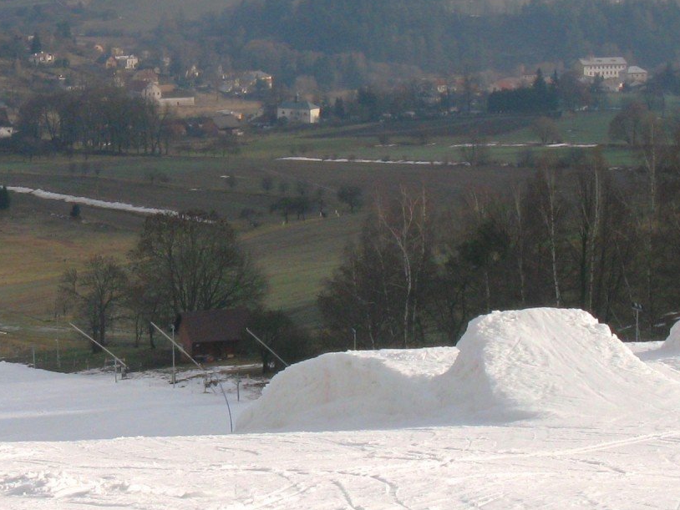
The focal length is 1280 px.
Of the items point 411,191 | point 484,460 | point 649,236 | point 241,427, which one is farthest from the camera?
point 411,191

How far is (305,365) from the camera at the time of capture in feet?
68.5

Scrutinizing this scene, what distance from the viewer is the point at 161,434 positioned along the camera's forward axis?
70.8 ft

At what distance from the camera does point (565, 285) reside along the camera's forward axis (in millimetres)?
42030

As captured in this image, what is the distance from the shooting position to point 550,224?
40.2 meters

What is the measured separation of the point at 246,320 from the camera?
46.5 metres

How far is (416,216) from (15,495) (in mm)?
30764

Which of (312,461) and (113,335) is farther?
(113,335)

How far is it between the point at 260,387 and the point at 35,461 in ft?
63.8

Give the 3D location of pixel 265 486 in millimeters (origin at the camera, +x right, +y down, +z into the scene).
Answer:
(-711, 2183, 12117)

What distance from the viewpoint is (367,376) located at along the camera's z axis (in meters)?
19.8

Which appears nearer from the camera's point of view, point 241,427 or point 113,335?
point 241,427

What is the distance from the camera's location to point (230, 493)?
11706mm

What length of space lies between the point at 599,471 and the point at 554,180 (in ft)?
100

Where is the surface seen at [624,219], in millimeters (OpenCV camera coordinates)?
(8584, -1094, 40424)

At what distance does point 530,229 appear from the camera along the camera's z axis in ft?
134

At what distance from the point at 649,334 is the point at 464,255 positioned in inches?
246

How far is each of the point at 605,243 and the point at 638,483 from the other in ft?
92.8

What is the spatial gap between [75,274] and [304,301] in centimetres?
1078

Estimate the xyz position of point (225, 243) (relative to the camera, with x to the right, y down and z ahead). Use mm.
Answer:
(-4624, -460, 51372)

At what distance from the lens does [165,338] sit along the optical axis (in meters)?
49.3

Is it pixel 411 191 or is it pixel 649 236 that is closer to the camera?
pixel 649 236

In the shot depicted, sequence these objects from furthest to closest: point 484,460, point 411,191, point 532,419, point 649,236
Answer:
point 411,191
point 649,236
point 532,419
point 484,460
